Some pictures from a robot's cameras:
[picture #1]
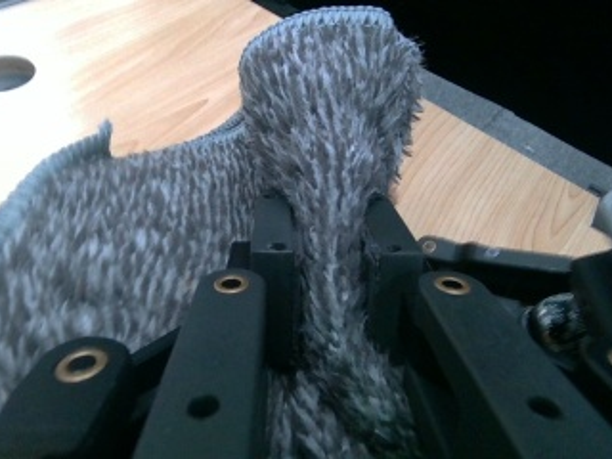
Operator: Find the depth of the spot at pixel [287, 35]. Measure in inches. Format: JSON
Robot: {"answer_in": 4.5}
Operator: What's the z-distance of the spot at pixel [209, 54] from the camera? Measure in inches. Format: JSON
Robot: {"answer_in": 14.9}
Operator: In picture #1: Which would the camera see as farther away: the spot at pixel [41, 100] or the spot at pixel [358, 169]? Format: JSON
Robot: {"answer": "spot at pixel [41, 100]"}
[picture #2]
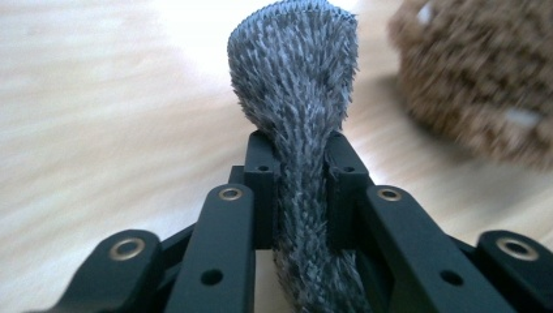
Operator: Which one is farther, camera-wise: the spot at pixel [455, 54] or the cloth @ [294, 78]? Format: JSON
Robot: {"answer": "spot at pixel [455, 54]"}
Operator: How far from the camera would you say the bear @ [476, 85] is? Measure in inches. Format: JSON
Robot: {"answer_in": 6.9}
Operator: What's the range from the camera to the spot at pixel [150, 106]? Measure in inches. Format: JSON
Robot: {"answer_in": 8.2}
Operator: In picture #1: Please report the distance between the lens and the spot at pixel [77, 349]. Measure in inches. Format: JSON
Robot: {"answer_in": 2.4}
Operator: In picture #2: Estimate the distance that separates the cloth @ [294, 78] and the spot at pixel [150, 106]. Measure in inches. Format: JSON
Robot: {"answer_in": 6.0}
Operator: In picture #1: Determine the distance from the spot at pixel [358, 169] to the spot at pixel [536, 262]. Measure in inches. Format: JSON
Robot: {"answer_in": 3.4}
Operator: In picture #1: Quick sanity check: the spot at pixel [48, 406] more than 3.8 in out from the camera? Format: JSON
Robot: {"answer": false}
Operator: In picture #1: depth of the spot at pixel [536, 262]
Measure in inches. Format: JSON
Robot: {"answer_in": 5.7}
